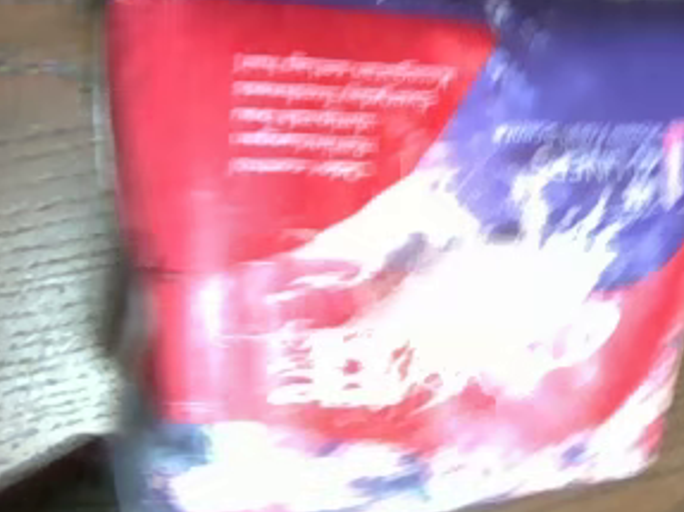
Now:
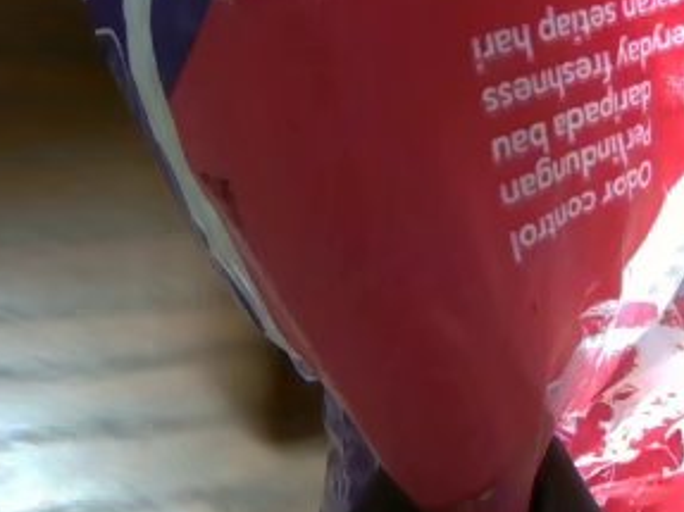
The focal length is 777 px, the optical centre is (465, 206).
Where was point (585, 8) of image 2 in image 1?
moved
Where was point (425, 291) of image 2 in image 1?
moved
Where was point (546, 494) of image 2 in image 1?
on the gripper
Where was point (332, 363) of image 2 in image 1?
on the gripper
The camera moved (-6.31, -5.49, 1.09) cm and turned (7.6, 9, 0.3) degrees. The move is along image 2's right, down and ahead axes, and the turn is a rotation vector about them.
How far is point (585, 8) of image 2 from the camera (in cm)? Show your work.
Match in image 1: it moved, so can't triangulate
Depth by eye ~ 6.6 cm
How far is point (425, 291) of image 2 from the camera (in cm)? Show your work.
Match in image 1: it moved, so can't triangulate
Depth by eye ~ 6.0 cm
